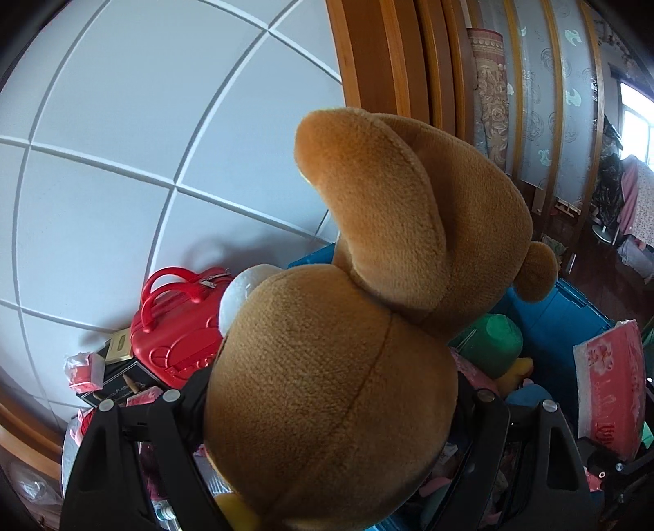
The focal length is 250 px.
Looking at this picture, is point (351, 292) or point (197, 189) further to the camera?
point (197, 189)

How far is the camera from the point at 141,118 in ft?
1.06

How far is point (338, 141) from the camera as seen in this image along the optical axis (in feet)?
0.17

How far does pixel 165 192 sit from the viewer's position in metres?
0.44

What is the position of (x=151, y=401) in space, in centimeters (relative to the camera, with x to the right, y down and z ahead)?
(-42.4, 30.1, 44.3)

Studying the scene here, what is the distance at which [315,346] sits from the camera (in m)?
0.06

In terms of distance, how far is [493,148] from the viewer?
2.546ft

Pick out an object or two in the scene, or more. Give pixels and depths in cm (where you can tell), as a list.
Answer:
- white tiled wall [143, 143]: 35.7 cm
- blue crate [564, 319]
- brown plush toy [368, 327]: 6.3 cm
- green cup [495, 343]: 30.7 cm
- red toy case [180, 327]: 44.2 cm

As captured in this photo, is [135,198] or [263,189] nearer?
[135,198]

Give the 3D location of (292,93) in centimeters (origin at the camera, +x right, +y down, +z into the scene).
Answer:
(-8.1, -43.3, 47.3)

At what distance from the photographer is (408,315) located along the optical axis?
0.07 metres

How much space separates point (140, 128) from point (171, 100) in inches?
3.36

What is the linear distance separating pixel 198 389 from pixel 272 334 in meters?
0.04

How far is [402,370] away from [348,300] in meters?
0.02

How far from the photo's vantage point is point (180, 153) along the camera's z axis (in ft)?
1.37

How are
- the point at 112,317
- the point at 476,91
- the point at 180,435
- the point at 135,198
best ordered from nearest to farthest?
the point at 180,435, the point at 135,198, the point at 112,317, the point at 476,91

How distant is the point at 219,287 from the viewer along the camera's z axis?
1.593ft

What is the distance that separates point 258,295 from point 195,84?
1.796 feet
